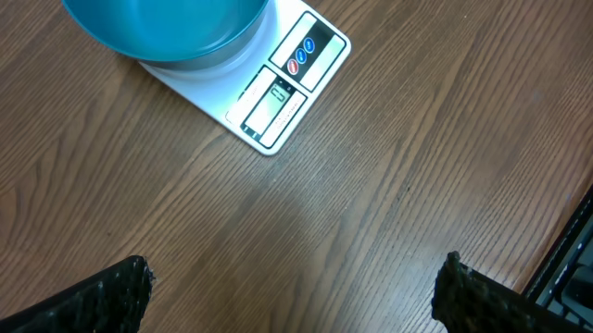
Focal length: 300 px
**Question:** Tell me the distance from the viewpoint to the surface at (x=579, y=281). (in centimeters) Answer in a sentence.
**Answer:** The distance between the lens and the surface at (x=579, y=281) is 31 cm.

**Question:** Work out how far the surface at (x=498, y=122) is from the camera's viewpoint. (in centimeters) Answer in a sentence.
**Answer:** Seen from the camera, the surface at (x=498, y=122) lies at a depth of 34 cm.

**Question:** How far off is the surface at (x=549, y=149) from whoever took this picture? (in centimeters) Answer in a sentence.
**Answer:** The surface at (x=549, y=149) lies at roughly 34 cm from the camera.

